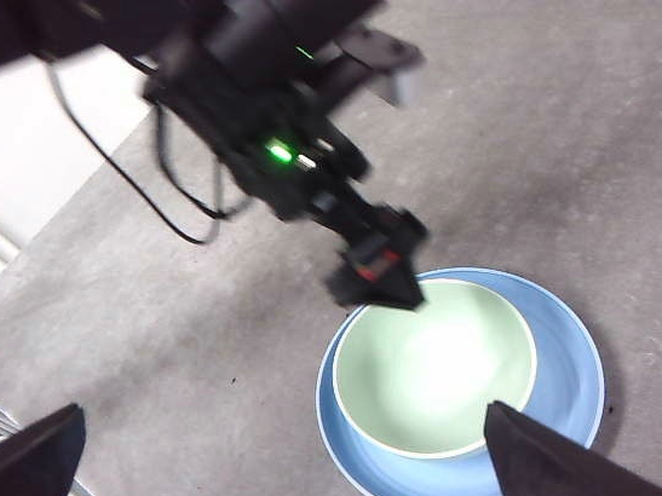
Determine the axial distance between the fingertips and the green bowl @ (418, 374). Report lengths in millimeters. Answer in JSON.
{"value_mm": 269}
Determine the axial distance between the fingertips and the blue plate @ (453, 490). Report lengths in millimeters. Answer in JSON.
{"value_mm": 189}
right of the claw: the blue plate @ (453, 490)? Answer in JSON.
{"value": true}
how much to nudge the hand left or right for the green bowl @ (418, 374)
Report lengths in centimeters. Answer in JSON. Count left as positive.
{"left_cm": -10.4}
